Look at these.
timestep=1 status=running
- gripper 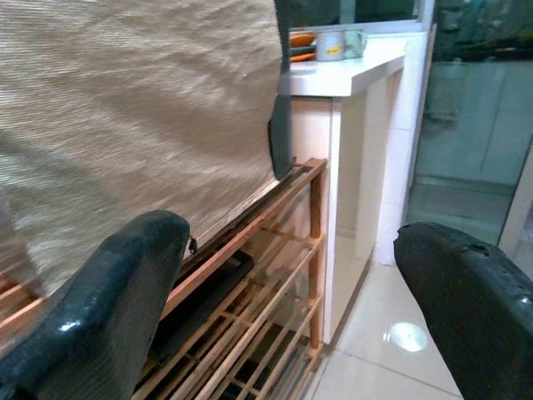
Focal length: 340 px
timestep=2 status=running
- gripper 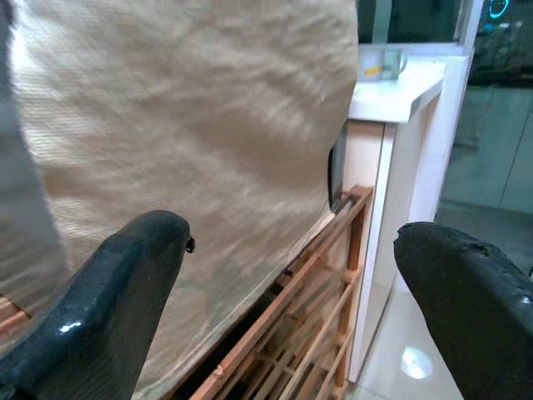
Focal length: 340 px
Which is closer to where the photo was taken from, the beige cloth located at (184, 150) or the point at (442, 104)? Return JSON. {"result": "beige cloth located at (184, 150)"}
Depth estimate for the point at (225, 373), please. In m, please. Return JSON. {"result_m": 0.318}
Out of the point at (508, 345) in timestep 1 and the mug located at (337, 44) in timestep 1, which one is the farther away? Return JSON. {"result": "mug located at (337, 44) in timestep 1"}
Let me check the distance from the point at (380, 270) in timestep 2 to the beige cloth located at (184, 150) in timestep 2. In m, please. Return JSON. {"result_m": 0.743}
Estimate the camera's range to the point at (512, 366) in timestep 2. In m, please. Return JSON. {"result_m": 0.061}
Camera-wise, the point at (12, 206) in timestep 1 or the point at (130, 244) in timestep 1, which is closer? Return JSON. {"result": "point at (130, 244) in timestep 1"}
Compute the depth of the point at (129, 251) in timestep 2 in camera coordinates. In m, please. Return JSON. {"result_m": 0.070}
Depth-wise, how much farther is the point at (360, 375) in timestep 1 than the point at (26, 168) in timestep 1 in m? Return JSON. {"result_m": 0.691}
